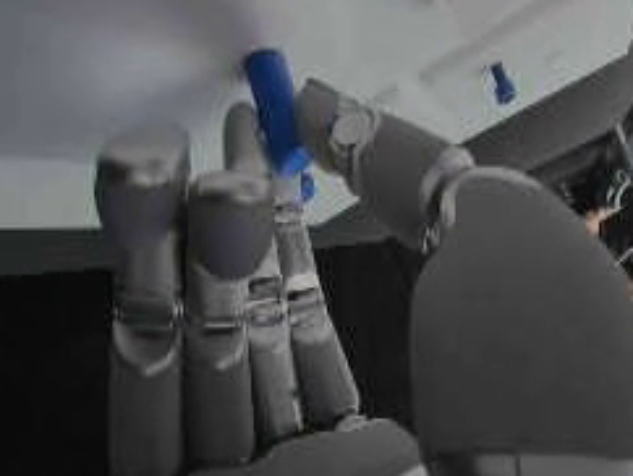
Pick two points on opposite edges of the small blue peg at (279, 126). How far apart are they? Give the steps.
True size ≈ 4.6 cm
Edges: (263, 51), (290, 177)
Size in the image = √((290 − 263)² + (177 − 51)²) = 129 px
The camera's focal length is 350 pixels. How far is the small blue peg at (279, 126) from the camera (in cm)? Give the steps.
Distance = focal length × true size / size in the image = 350 × 4.6 / 129 = 12.5 cm
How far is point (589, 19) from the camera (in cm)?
19.6
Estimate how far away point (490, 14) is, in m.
0.17
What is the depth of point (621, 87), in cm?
36.9
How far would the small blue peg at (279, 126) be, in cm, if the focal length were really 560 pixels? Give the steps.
Distance = focal length × true size / size in the image = 560 × 4.6 / 129 = 20.0 cm
